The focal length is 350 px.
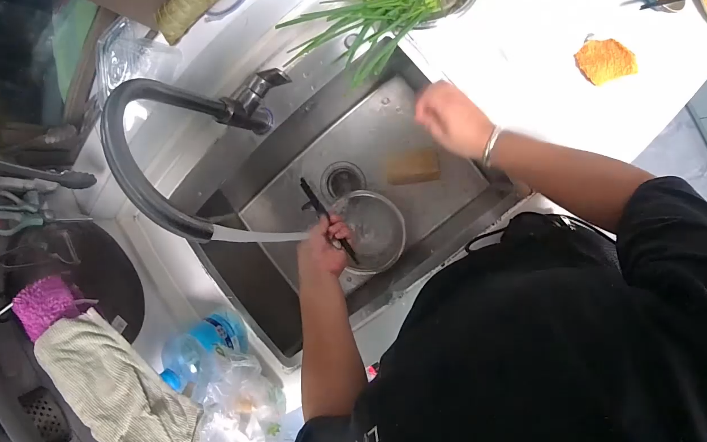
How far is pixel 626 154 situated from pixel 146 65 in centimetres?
88.9

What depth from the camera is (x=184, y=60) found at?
1.616ft

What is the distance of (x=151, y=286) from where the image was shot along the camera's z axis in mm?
665

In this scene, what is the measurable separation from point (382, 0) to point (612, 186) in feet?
1.357

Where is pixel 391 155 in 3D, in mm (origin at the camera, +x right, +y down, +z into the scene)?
(85, -149, 783)

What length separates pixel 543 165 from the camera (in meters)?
0.384

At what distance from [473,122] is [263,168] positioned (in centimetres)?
56.6

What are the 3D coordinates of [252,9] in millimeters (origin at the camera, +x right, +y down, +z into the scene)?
(-177, -338, 475)

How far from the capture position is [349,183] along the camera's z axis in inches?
34.23

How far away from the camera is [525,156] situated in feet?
1.320

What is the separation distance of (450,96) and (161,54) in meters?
0.507

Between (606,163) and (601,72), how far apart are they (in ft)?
0.905

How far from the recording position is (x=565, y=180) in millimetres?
359

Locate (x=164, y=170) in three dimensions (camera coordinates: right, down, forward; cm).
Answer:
(-41.3, -10.3, 66.8)

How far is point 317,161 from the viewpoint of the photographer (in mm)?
823

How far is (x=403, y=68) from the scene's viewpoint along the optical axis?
2.402 ft

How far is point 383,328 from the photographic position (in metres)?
0.601
